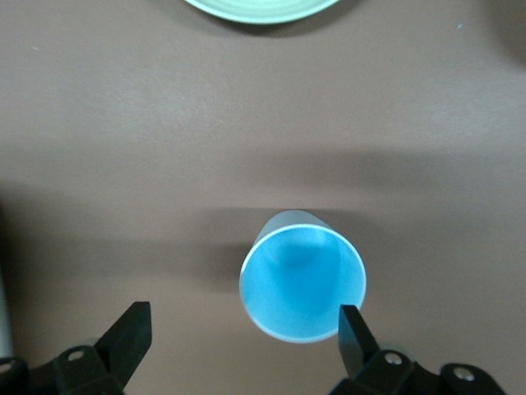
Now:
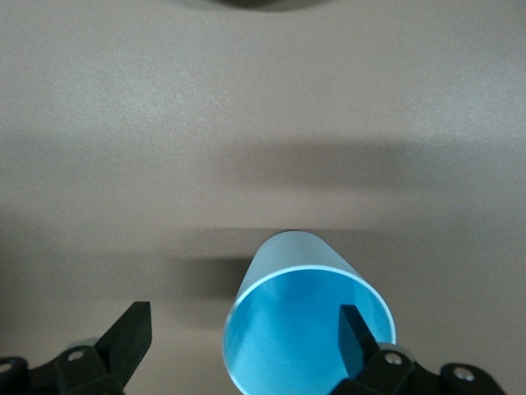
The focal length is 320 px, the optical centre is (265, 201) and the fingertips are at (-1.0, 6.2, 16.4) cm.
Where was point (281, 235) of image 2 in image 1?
[284, 213]
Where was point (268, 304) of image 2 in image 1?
[273, 269]
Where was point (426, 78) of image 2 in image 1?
[397, 88]
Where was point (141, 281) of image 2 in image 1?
[168, 255]
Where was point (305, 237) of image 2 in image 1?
[303, 215]
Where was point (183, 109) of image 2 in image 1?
[206, 113]
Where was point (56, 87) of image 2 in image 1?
[106, 96]
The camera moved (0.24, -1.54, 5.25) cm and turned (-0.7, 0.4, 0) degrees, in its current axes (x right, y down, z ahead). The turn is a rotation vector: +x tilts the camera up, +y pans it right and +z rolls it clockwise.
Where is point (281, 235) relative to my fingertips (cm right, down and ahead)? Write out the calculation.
Same point in image 1: (284, 213)
Lens distortion: small
Without the rotation = (284, 213) rotated by (0.7, -0.4, 0) degrees = (282, 209)
Shift in y = 209 - 235 = -26 px
Pixels from centre = 209 - 201 = 8 px
Depth = (focal length · move down - pixels from centre · move ahead) / shift = (320 · (-1.54) - 8 · 5.25) / (-26) = (-492.8 - 42) / (-26) = -534.8 / (-26) = 20.6 cm
Right of the camera = (x - centre x) · depth / focal length = (281 - 265) · 20.6 / 320 = 1.0 cm
Down from the camera = (y - centre y) · depth / focal length = (235 - 201) · 20.6 / 320 = 2.2 cm
From the fingertips = (right, down, depth) - fingertips = (1.0, 2.2, 20.6) - (-1.0, 6.2, 16.4) = (2.0, -4.0, 4.2) cm
Between the fingers? no
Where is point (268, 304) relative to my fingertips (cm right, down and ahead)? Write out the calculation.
Same point in image 1: (273, 269)
Lens distortion: small
Without the rotation = (273, 269) rotated by (0.7, -0.4, 0) degrees = (271, 265)
Shift in y = 265 - 304 = -39 px
Pixels from centre = 265 - 201 = 64 px
Depth = (focal length · move down - pixels from centre · move ahead) / shift = (320 · (-1.54) - 64 · 5.25) / (-39) = (-492.8 - 336) / (-39) = -828.8 / (-39) = 21.3 cm
Right of the camera = (x - centre x) · depth / focal length = (268 - 265) · 21.3 / 320 = 0.2 cm
Down from the camera = (y - centre y) · depth / focal length = (304 - 201) · 21.3 / 320 = 6.9 cm
From the fingertips = (right, down, depth) - fingertips = (0.2, 6.9, 21.3) - (-1.0, 6.2, 16.4) = (1.2, 0.7, 4.9) cm
Between the fingers? no
